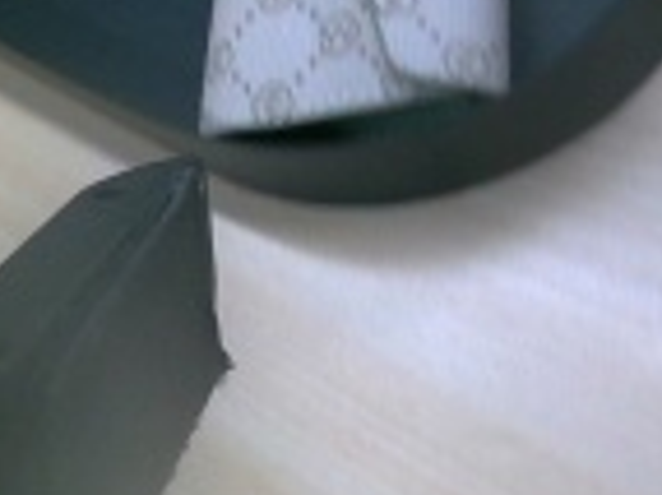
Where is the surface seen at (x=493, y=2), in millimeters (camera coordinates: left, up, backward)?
(-30, 46, -183)

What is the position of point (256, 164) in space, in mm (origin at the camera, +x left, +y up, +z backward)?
(13, 16, -193)

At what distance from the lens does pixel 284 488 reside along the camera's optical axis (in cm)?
18.8

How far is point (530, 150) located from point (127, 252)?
114mm

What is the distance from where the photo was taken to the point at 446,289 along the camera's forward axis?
18.9 cm

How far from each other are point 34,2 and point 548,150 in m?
0.14

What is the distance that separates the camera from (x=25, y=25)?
0.25 m

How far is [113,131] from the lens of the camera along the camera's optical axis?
0.761ft

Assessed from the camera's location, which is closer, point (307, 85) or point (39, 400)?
point (39, 400)

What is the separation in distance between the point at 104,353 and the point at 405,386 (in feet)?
0.36

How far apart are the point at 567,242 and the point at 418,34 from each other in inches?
1.85

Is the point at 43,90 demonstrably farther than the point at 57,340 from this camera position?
Yes

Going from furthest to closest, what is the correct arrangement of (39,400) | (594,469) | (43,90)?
(43,90), (594,469), (39,400)

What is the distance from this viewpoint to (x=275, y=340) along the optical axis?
0.20 metres

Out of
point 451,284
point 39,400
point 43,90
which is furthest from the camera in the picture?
point 43,90

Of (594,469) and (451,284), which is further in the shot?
(451,284)

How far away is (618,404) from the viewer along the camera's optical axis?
16.9cm

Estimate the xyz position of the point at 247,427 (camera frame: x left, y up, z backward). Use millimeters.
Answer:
(14, -33, -195)

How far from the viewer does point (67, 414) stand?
0.244 ft

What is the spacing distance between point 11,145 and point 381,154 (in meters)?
0.10

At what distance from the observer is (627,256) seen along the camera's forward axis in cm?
17.7

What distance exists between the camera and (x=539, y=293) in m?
0.18
